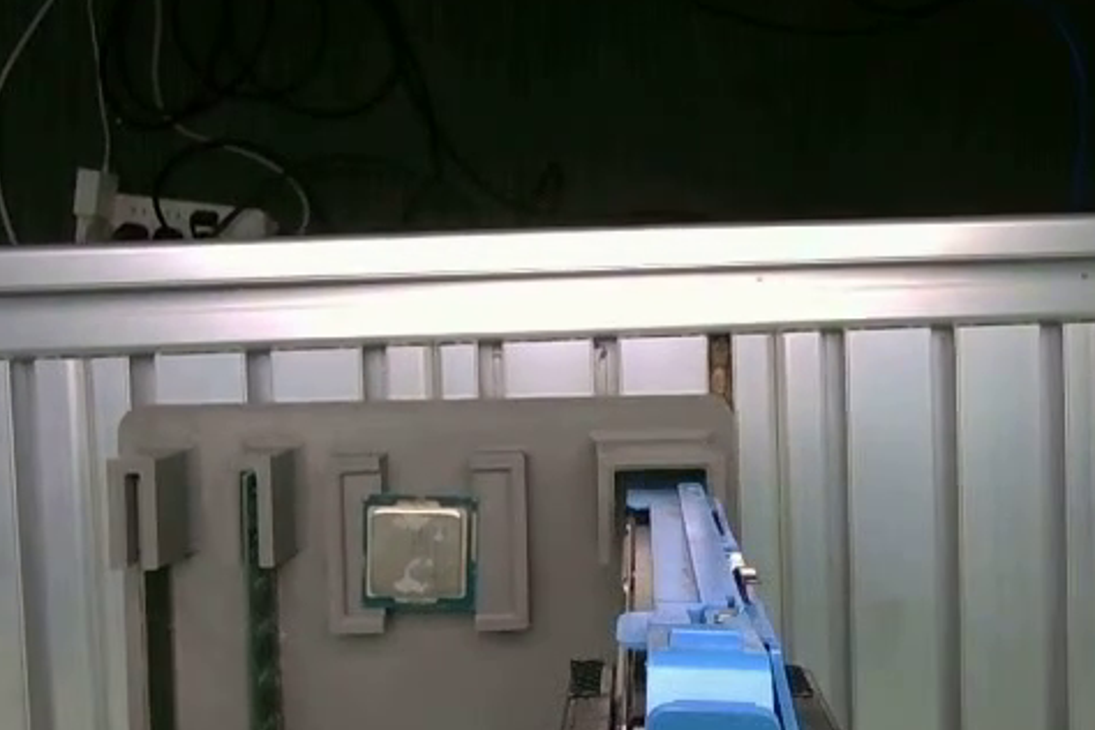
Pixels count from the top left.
(1) Width across the processor chip, please. Use cm. Roughly is fine. Answer in a sentence.
Solution: My estimate is 3 cm.
